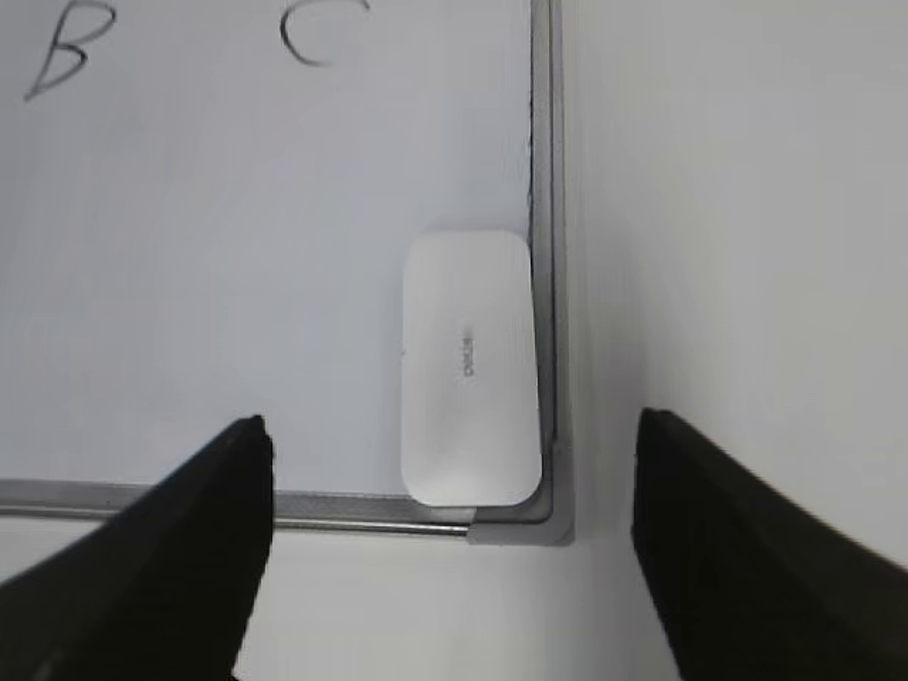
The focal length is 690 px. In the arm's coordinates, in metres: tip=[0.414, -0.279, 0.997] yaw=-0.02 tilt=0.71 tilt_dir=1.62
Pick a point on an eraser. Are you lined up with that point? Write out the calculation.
Eraser: pixel (470, 366)
Spot straight below the gripper: (469, 493)
Error right in the image ≈ 0.002 m
Error up in the image ≈ 0.058 m
Image right, in the arm's axes = (cos(yaw), sin(yaw)) = (cos(-0.02), sin(-0.02)) = (1.000, -0.020)
Image up, in the arm's axes = (-sin(yaw), cos(yaw)) = (0.020, 1.000)
Move = error right · image right + error up · image up = 0.002 · (1.000, -0.020) + 0.058 · (0.020, 1.000) = (0.003, 0.058) m
New position = tip + move = (0.414, -0.279) + (0.003, 0.058) = (0.417, -0.221) m
Length of the move = √(0.003² + 0.058²) = 0.058 m
Lined up (within 0.02 m)? 0.058 ≥ 0.02, so no
